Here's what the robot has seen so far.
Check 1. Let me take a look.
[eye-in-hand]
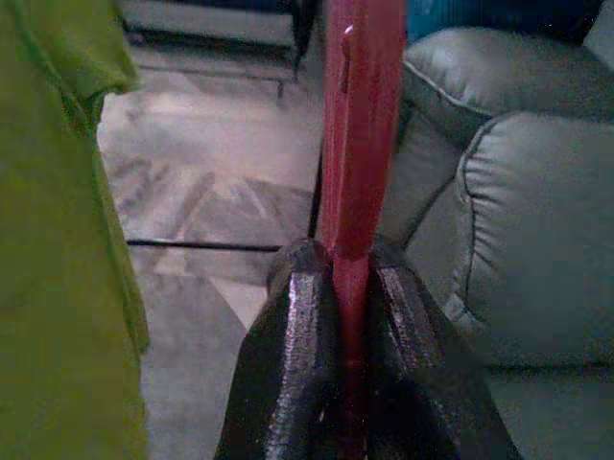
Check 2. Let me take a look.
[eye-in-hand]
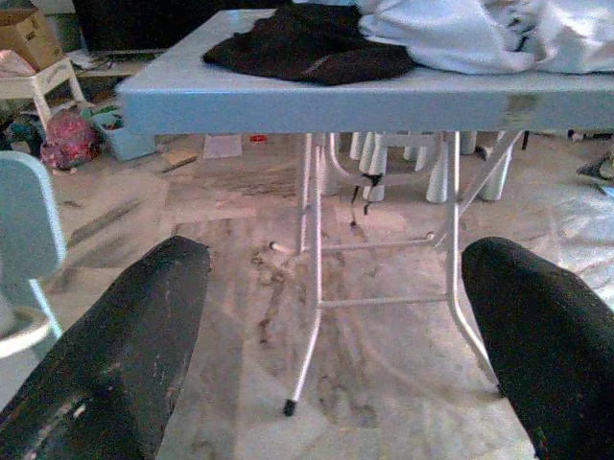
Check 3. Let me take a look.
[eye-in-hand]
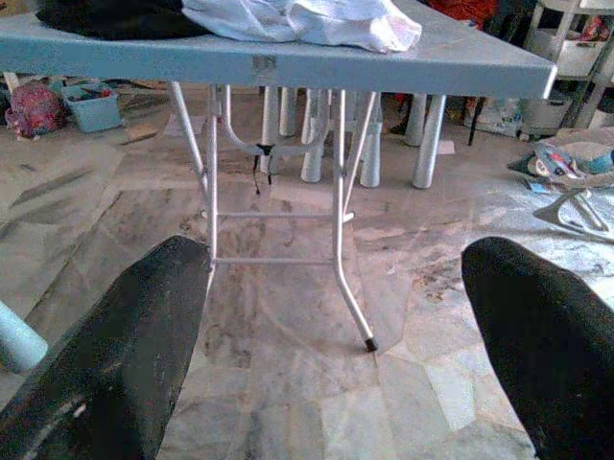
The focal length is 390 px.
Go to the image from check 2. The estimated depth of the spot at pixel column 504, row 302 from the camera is 8.4 centimetres.
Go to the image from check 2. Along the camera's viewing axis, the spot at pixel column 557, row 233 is 136.2 centimetres out.
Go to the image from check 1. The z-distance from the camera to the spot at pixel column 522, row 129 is 36.8 centimetres.
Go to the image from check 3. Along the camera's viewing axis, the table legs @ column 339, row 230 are 101.5 centimetres out.
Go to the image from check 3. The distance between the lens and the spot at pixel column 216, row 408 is 85.7 centimetres.
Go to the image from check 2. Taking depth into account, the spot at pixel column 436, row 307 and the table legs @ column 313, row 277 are 41.1 centimetres apart.
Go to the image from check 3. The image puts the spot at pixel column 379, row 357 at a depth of 96.8 centimetres.
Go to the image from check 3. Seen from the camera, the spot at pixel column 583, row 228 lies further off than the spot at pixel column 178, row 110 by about 61.0 centimetres.
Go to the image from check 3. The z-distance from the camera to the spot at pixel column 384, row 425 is 83.8 centimetres.
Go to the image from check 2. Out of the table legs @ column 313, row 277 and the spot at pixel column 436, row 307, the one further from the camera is the spot at pixel column 436, row 307.
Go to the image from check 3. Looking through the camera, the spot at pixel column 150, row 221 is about 137.8 centimetres away.
